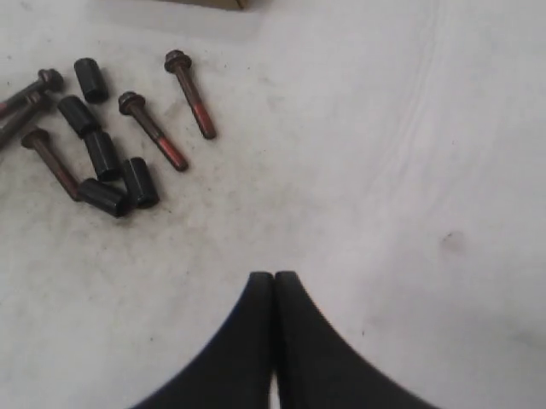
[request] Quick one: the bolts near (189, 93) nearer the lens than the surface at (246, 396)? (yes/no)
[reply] no
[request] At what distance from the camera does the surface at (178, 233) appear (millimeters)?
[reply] 283 mm, roughly.
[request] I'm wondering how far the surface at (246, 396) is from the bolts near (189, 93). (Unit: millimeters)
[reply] Somewhere around 267 mm.
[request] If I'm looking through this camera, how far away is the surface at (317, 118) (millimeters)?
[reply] It's about 286 mm away.
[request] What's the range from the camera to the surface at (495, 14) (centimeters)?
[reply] It's 28.1 cm away.
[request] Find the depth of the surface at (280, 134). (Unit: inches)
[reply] It's about 11.3 in away.
